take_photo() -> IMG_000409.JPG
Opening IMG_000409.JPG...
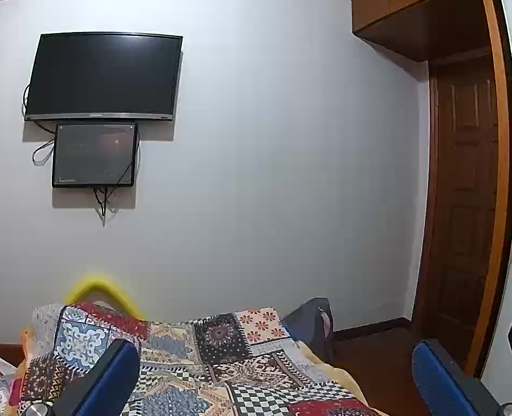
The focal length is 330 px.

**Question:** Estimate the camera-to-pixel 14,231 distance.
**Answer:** That's 1.27 meters.

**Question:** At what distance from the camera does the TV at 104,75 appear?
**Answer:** It's about 1.33 meters away.

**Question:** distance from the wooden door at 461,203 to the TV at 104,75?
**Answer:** They're about 2.15 meters apart.

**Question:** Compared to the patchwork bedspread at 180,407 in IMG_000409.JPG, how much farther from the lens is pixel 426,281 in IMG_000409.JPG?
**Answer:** It's 1.58 meters farther away.

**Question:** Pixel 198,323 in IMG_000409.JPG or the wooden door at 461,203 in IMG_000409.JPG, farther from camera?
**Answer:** The wooden door at 461,203 in IMG_000409.JPG lies farther out.

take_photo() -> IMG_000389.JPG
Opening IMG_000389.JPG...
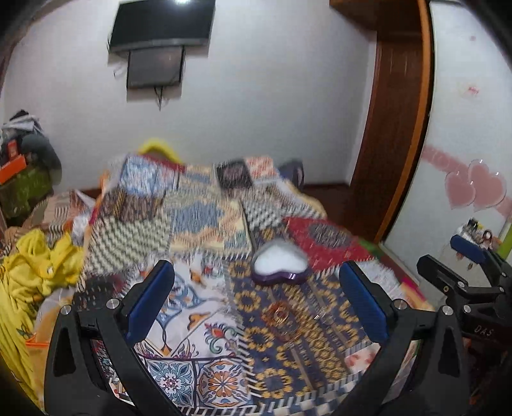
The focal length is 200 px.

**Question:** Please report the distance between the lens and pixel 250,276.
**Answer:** 0.32 meters from the camera.

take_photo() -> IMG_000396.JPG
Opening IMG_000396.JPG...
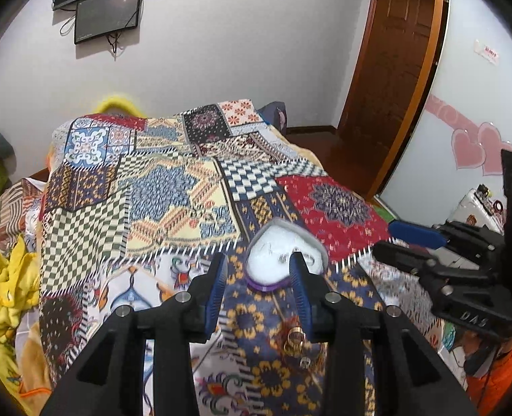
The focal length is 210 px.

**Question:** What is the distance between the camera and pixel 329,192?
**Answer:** Estimated at 0.36 meters.

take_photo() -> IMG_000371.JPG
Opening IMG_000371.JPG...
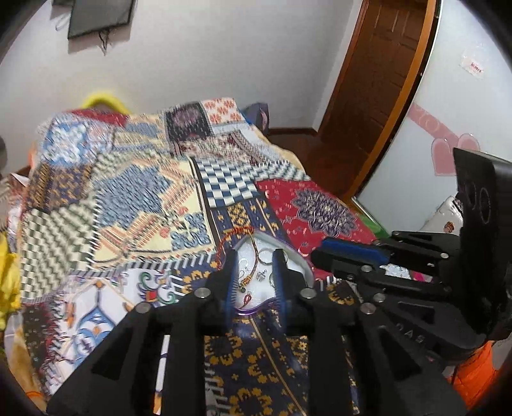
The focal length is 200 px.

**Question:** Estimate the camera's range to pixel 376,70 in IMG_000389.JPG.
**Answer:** Depth: 1.46 meters.

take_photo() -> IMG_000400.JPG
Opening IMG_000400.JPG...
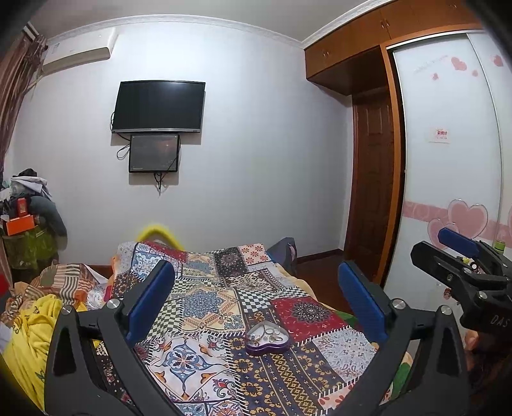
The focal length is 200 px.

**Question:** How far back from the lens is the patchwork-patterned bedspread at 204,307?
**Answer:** Roughly 0.50 meters.

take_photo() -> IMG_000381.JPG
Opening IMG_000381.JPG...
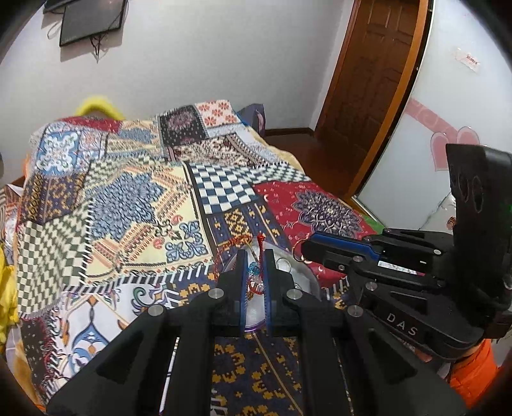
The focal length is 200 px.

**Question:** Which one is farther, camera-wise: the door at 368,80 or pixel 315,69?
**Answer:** That would be pixel 315,69.

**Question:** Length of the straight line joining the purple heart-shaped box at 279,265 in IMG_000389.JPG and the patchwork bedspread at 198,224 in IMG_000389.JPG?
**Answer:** Estimated: 0.21 meters.

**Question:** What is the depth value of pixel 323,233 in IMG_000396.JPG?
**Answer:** Pixel 323,233 in IMG_000396.JPG sits about 0.29 meters away.

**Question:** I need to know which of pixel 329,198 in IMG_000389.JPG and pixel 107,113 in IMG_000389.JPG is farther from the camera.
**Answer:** Pixel 329,198 in IMG_000389.JPG, it's more distant.

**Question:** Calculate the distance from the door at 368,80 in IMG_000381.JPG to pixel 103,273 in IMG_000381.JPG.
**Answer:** Roughly 2.04 meters in a straight line.

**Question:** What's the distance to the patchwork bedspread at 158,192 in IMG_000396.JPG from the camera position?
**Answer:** Roughly 0.32 meters.

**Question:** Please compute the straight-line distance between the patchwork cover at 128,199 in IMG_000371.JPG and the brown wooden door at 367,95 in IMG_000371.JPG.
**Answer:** Around 1.95 meters, point to point.

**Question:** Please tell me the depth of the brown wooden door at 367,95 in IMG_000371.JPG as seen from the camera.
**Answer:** It's about 1.39 meters away.

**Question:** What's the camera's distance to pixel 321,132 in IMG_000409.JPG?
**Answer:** About 1.85 meters.

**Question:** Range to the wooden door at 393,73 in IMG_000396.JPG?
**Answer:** Approximately 1.20 meters.

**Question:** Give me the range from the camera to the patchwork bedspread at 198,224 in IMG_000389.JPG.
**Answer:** The depth is 0.43 meters.

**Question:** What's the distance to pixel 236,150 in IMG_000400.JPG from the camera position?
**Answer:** Close to 1.62 meters.

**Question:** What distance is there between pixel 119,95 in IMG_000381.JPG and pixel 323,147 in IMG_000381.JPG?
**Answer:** Somewhere around 1.97 meters.

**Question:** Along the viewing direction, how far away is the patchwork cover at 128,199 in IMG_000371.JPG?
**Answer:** Approximately 0.25 meters.

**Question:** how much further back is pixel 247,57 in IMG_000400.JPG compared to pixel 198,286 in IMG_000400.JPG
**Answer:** Close to 0.89 meters.

